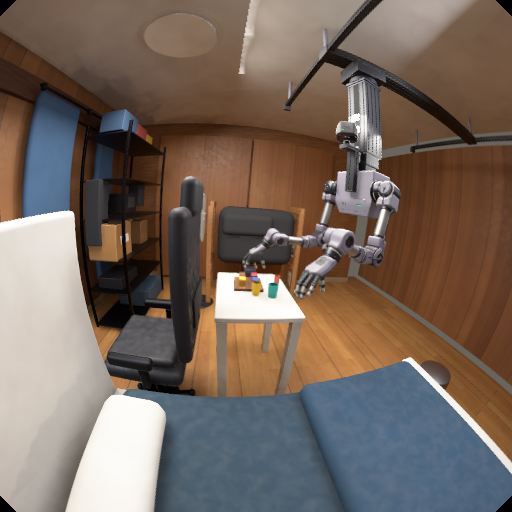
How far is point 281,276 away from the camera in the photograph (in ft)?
11.35

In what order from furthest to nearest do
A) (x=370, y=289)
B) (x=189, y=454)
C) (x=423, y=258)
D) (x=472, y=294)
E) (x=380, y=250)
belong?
1. (x=370, y=289)
2. (x=423, y=258)
3. (x=472, y=294)
4. (x=380, y=250)
5. (x=189, y=454)

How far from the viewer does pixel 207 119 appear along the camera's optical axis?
110.50 inches

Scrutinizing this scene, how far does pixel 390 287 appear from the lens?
3.45 metres

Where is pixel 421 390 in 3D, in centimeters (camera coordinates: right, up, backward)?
(73.5, -59.7, -59.6)

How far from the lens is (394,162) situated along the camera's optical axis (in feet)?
10.63

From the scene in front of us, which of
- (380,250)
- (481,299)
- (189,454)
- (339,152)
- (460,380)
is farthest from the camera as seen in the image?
(339,152)

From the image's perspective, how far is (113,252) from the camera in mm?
1651

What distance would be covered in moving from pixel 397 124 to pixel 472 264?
2097 mm

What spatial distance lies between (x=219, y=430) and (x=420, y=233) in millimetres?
3729

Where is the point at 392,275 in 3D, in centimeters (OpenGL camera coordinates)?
(258.6, -36.9, -342.0)

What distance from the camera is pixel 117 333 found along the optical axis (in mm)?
1827

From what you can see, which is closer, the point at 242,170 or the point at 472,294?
the point at 472,294

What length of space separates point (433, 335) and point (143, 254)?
15.809ft

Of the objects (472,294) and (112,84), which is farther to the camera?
(472,294)

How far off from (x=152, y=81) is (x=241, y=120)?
1.62 metres

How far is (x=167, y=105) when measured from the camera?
2.18 meters

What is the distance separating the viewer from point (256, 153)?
10.389ft

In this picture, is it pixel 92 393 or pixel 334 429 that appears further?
pixel 92 393

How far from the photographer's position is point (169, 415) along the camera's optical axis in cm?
57.5

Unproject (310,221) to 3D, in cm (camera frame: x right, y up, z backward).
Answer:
(95.5, 60.5, -359.1)

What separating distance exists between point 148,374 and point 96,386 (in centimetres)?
27.2

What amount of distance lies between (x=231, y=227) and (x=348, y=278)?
3017mm
